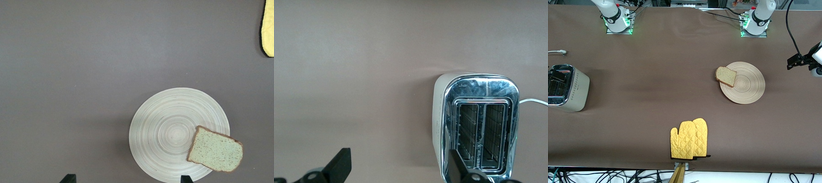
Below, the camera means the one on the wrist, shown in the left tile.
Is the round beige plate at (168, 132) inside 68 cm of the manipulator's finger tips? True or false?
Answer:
true
